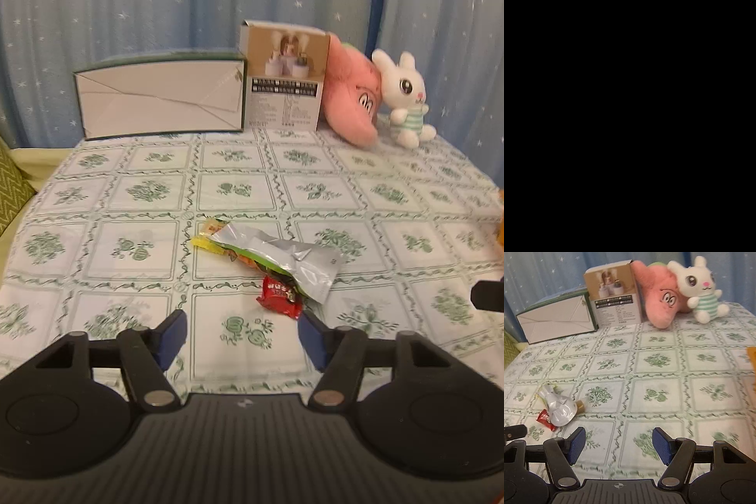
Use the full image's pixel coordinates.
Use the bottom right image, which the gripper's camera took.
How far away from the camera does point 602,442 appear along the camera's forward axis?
0.243 m

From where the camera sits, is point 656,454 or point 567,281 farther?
point 567,281

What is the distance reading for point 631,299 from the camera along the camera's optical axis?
1.549ft

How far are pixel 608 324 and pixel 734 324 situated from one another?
1.250 ft

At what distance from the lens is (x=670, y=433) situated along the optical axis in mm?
234

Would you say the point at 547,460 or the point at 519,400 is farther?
the point at 519,400

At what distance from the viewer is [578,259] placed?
701mm

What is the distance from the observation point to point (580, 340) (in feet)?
1.654

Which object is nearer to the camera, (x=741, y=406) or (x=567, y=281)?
(x=741, y=406)

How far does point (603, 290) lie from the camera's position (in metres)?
0.459

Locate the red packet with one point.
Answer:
(545, 419)

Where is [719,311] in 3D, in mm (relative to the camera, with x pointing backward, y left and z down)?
(-432, -255, -191)

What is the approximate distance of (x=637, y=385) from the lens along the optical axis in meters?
0.316

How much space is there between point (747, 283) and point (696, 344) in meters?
0.492

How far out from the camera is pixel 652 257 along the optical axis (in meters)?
0.579

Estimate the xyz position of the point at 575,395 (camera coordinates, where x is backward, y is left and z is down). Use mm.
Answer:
(-328, 104, 33)

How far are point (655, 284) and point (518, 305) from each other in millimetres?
1088

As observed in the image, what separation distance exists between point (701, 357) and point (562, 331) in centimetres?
42.6
